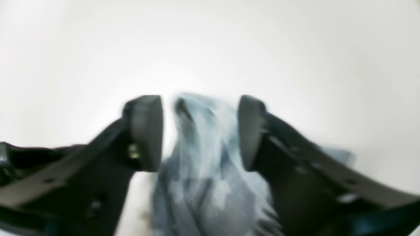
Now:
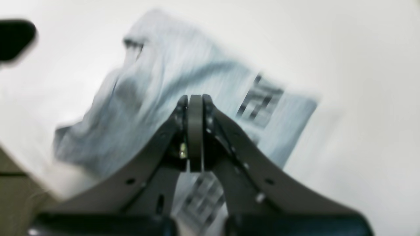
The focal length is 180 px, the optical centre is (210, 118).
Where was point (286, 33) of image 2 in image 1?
[300, 102]
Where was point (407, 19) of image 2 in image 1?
[405, 69]
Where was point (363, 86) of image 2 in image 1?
[378, 136]
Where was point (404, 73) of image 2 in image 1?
[413, 118]
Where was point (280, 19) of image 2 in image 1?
[291, 90]
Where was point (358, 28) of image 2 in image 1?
[362, 86]
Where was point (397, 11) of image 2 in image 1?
[394, 64]
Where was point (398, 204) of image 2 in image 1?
out of view
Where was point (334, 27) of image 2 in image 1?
[340, 89]
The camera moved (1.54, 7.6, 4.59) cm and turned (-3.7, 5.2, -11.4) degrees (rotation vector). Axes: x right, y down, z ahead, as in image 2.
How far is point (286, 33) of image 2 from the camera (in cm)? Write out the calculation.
Match in image 1: (300, 102)
Lens distortion: small
With the camera's turn undone = (300, 102) rotated by (3.7, -5.2, 11.4) degrees = (283, 107)
Disparity in y = 107 − 33 = 74 px
Pixels from centre = 107 − 118 = -11 px
Depth = (focal length × move down − pixels from centre × move ahead) ÷ disparity = (180 × 7.6 − (-11) × 4.59) ÷ 74 = (1368 − (-50.49)) ÷ 74 = 1418.49 ÷ 74 = 19.2 cm
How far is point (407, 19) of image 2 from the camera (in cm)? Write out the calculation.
Match in image 1: (405, 69)
Lens distortion: too large to triangulate
Depth by eye ≈ 18.4 cm
